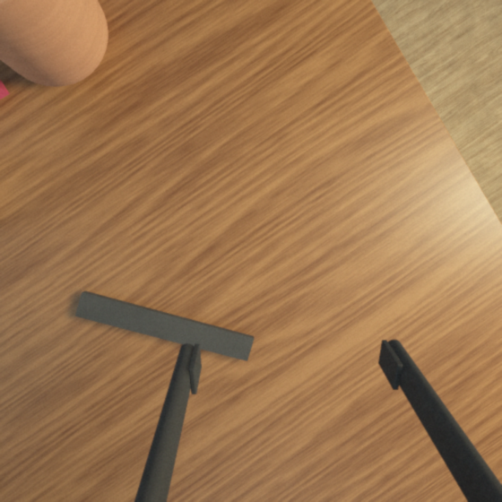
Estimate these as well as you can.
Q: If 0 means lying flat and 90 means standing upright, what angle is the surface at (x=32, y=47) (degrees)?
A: 90°
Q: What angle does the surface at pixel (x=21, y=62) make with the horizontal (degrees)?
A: 90°
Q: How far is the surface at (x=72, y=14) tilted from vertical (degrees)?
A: 0°
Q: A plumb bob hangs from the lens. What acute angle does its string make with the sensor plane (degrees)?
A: 85°
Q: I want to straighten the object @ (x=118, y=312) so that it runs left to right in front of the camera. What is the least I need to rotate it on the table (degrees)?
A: 17°
